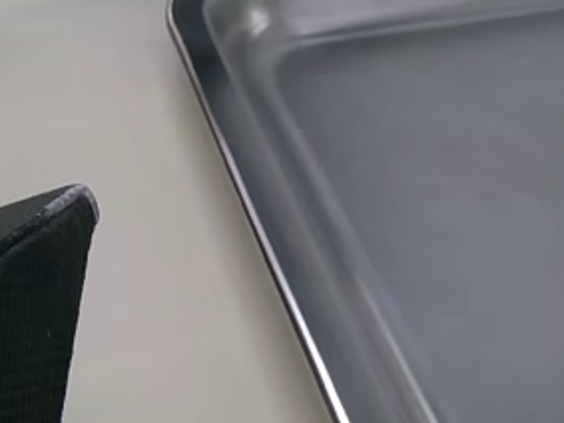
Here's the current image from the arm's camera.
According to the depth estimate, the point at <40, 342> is 82mm from the camera.
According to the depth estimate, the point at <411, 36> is 257mm from the camera.
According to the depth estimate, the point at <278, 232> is 163mm from the camera.
